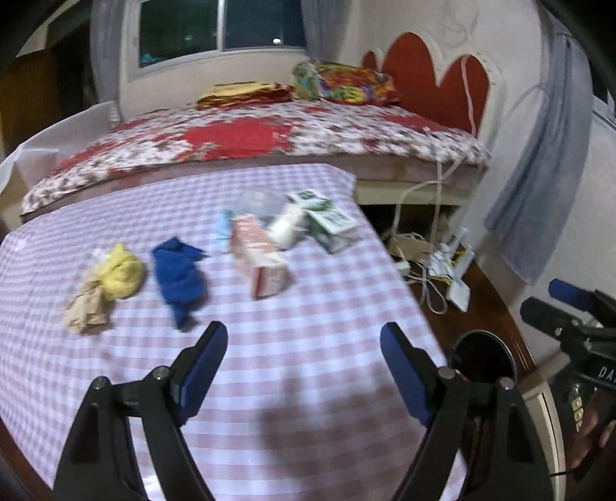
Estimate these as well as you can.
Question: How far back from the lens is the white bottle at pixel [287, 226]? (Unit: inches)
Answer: Approx. 12.9 inches.

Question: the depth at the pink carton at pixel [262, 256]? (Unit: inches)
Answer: Approx. 10.3 inches.

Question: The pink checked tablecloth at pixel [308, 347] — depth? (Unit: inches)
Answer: Approx. 9.4 inches.

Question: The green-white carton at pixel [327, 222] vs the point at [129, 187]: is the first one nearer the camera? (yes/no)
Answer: Yes.

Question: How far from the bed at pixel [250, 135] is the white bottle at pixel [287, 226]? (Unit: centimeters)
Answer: Approx. 39.2 centimeters.

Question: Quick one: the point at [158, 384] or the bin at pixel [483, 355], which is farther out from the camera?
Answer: The bin at pixel [483, 355].

